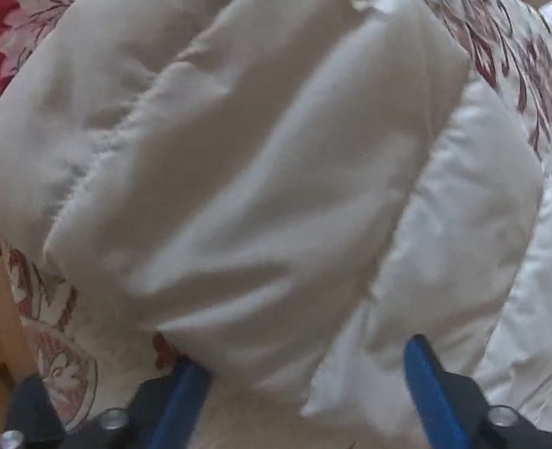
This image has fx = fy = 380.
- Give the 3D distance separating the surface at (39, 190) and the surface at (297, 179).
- About 3 inches
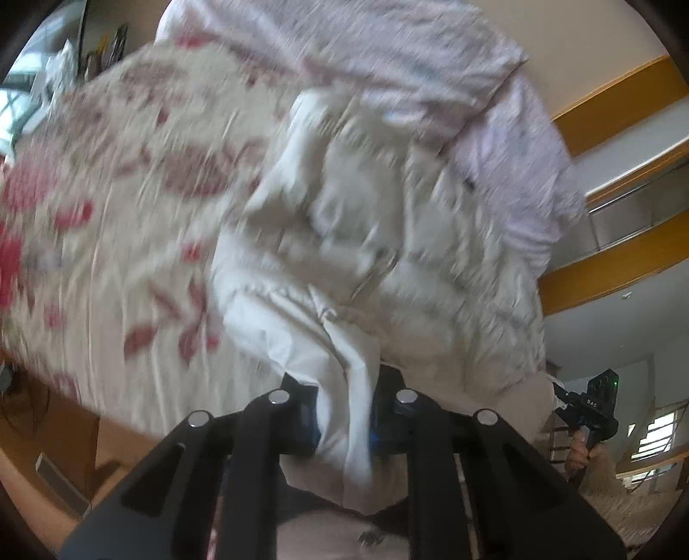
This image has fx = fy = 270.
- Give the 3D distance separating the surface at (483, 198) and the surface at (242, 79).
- About 23 inches
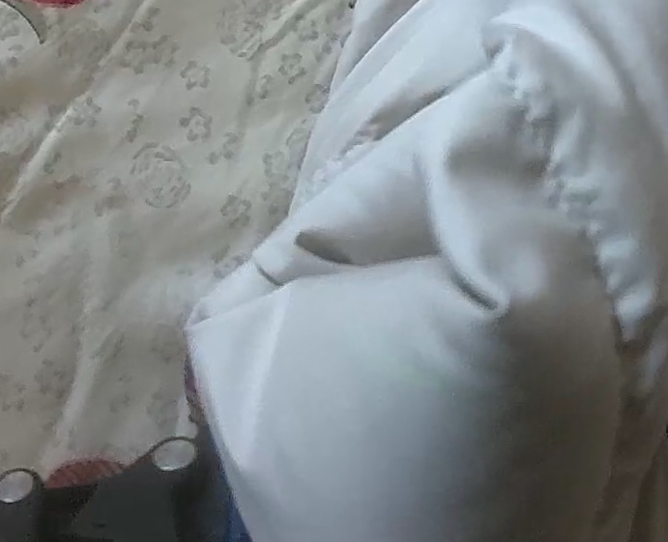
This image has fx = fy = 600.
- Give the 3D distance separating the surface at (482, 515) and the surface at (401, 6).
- About 6 inches
